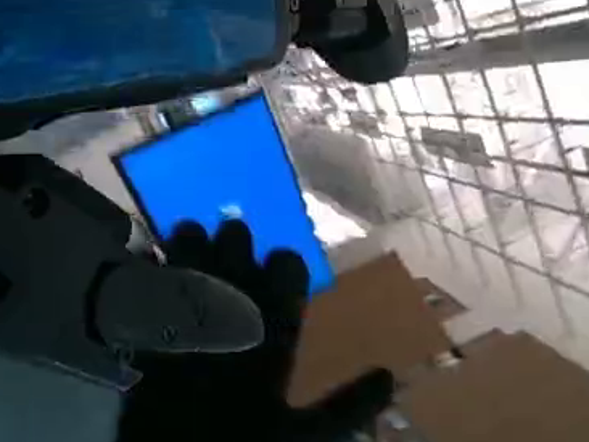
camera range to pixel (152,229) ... 4 ft
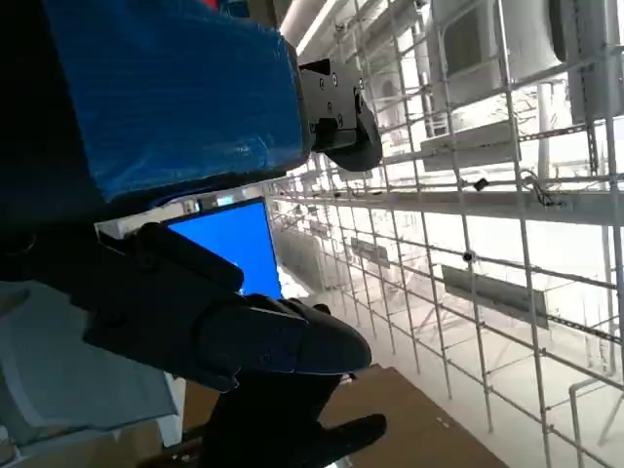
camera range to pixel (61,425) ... 3 ft
